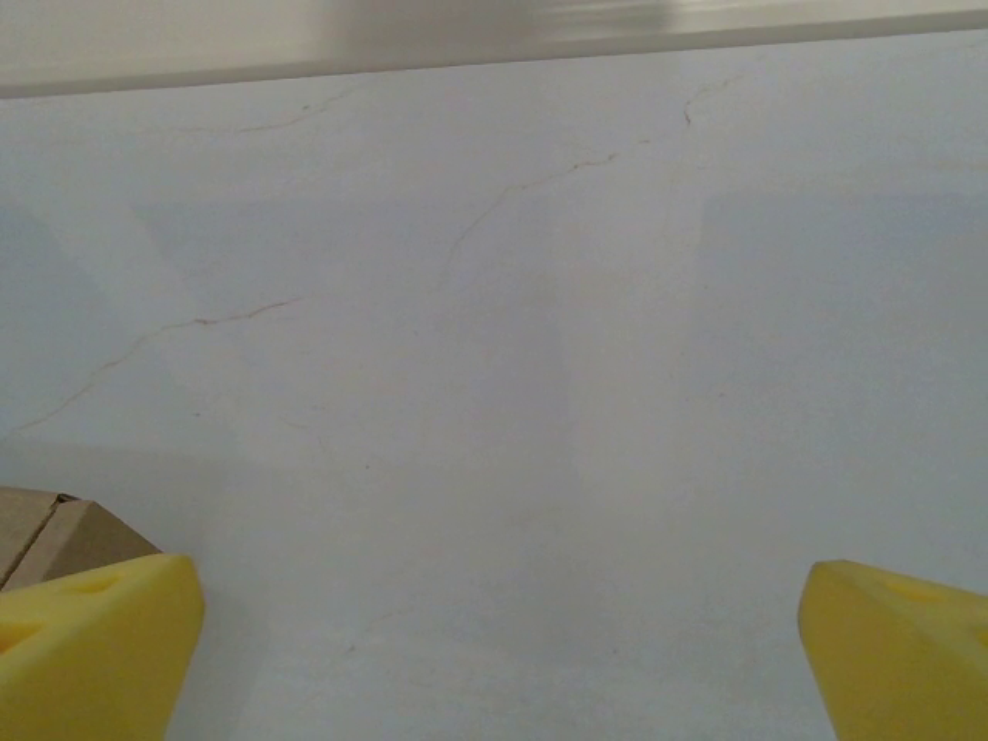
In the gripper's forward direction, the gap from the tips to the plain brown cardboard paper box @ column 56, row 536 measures 1.6in.
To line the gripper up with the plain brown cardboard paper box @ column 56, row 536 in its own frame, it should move 4.1in to the left and 1.1in down.
